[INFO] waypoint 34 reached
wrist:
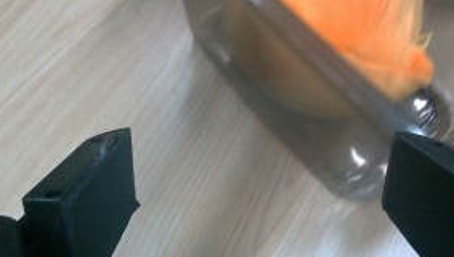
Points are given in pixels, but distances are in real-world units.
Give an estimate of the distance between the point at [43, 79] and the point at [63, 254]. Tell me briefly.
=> I'd say 24.5 centimeters.
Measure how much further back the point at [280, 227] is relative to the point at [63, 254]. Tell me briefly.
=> 16.1 centimeters.
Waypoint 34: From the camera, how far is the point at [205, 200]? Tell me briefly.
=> Roughly 23.6 centimeters from the viewpoint.
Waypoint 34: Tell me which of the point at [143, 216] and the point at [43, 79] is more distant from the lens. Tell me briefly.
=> That would be the point at [43, 79].
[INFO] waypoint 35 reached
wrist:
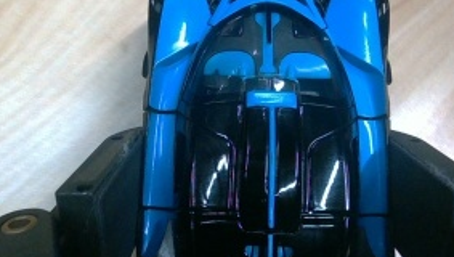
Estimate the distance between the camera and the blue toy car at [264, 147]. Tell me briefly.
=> About 7.9 centimeters from the camera.
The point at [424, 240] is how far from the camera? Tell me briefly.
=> Roughly 7.4 centimeters from the viewpoint.
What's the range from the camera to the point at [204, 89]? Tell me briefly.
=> Its depth is about 8.5 centimeters.
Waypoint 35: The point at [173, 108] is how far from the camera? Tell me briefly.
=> 8.6 centimeters, roughly.
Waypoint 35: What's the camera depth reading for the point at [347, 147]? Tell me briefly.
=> That's 8.2 centimeters.
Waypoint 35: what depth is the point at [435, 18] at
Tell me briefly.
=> It's about 15.8 centimeters away.
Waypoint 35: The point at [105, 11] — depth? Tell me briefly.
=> Approximately 14.9 centimeters.
